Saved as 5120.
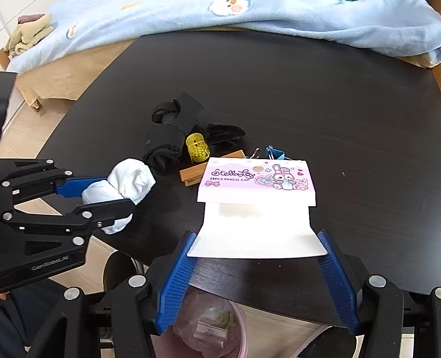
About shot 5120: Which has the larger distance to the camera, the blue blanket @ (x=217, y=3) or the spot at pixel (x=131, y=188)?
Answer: blue blanket @ (x=217, y=3)
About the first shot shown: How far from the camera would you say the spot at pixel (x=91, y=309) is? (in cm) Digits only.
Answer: 7.0
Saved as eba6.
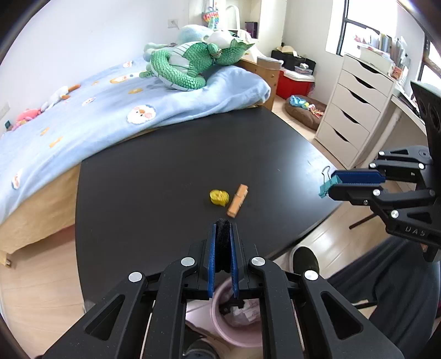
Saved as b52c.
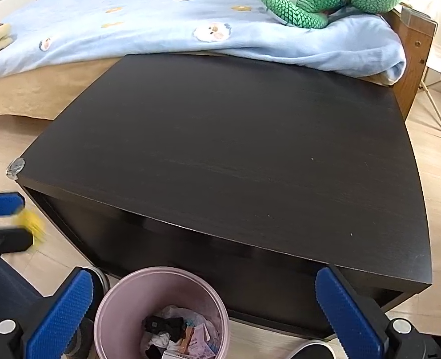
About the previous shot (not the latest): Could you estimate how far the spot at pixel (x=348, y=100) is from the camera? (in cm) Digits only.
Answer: 69.5
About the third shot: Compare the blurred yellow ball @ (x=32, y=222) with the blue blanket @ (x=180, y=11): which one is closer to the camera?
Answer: blurred yellow ball
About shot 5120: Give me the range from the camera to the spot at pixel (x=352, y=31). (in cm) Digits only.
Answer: 28.0
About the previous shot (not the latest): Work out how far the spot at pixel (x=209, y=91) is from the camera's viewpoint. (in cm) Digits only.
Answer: 45.7
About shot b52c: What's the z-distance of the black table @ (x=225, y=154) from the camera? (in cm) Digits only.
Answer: 33.3
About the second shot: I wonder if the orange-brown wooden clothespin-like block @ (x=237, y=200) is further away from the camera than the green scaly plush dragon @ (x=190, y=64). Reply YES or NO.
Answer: NO.
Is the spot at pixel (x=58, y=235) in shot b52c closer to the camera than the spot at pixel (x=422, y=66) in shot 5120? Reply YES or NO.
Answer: NO.
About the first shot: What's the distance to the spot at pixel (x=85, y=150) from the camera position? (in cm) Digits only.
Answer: 28.1
